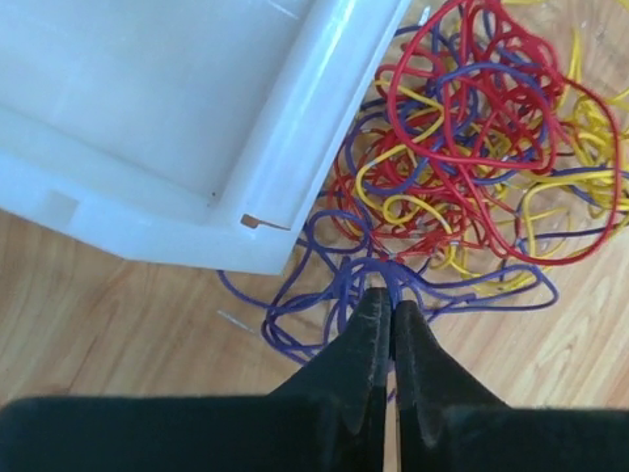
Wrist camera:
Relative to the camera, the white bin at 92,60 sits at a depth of 19 centimetres.
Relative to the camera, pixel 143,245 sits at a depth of 13 centimetres.
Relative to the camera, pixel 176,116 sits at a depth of 20 centimetres.
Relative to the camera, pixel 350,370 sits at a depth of 9 centimetres.
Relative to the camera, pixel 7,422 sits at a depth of 4 centimetres.
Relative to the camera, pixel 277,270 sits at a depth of 18 centimetres.
